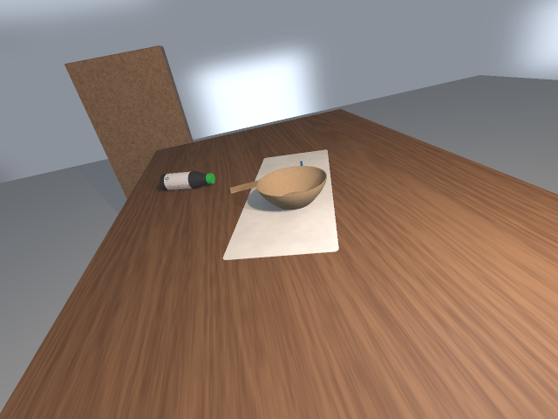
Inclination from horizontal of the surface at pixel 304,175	58°
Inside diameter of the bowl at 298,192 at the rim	158 mm
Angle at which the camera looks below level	28°
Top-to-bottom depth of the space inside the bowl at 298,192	52 mm
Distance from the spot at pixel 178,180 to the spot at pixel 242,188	200 mm
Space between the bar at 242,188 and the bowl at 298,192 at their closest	84 mm
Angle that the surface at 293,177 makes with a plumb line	35°
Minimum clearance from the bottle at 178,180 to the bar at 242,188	61 mm
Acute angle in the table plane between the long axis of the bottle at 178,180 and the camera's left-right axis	13°
